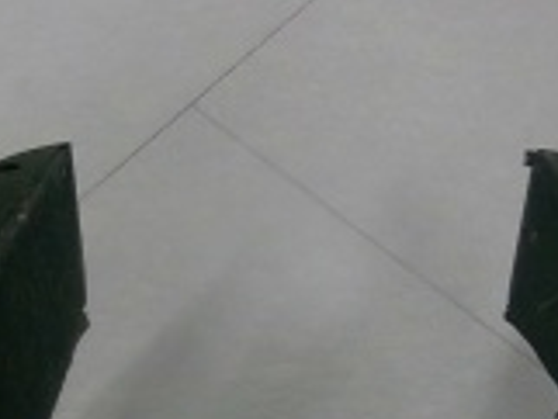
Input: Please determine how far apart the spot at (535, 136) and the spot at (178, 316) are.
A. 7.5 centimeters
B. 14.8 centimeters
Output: A
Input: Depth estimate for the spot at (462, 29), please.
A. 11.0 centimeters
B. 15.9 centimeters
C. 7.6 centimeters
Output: B
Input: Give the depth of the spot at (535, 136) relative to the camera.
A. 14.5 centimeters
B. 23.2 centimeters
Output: A
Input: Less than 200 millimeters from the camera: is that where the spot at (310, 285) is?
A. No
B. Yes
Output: B
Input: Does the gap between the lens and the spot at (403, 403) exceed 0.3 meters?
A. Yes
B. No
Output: B
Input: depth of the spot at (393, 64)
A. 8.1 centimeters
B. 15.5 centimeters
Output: B
